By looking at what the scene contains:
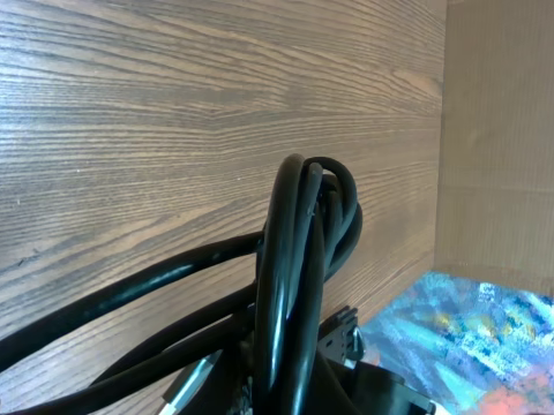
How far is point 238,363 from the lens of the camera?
0.231 ft

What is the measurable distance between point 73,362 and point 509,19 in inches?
34.67

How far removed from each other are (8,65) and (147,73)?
9.4 centimetres

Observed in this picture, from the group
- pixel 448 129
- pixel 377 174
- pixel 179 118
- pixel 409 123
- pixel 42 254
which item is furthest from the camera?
pixel 448 129

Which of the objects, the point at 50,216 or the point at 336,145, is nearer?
the point at 50,216

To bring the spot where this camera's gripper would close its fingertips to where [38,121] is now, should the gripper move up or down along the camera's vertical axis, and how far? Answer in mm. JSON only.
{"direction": "up", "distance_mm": 90}

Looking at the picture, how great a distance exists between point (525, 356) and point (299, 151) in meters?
0.751

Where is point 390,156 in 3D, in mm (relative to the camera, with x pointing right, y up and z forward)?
(197, 89, 649)

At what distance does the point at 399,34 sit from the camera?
625 millimetres

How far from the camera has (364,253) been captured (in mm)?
613

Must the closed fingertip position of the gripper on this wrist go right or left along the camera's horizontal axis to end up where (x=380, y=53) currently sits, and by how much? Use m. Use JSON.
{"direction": "right", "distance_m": 0.161}

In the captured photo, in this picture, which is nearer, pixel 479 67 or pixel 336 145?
pixel 336 145

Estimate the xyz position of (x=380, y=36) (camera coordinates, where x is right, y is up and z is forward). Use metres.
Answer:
(0.159, 0.264, 0.574)

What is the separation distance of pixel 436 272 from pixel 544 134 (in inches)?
14.85

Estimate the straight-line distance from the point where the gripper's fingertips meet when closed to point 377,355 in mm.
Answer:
1083

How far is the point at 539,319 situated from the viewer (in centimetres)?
78.3

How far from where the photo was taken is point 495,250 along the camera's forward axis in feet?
2.637

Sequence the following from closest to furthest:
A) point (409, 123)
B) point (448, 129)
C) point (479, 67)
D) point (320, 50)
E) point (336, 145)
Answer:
1. point (320, 50)
2. point (336, 145)
3. point (409, 123)
4. point (479, 67)
5. point (448, 129)

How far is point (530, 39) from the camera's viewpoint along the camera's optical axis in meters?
0.695

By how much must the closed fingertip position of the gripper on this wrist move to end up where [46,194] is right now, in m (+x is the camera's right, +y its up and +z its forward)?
(-0.156, 0.043, 0.159)

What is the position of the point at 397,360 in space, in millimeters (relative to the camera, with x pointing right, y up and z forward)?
(333, -422, 1029)

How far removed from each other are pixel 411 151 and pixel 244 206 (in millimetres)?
443

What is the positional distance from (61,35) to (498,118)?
78.2cm

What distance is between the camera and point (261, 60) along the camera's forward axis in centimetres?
39.1

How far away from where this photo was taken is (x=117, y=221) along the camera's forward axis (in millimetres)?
293

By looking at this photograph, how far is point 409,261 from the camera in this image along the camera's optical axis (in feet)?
2.521

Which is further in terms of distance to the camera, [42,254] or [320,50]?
[320,50]
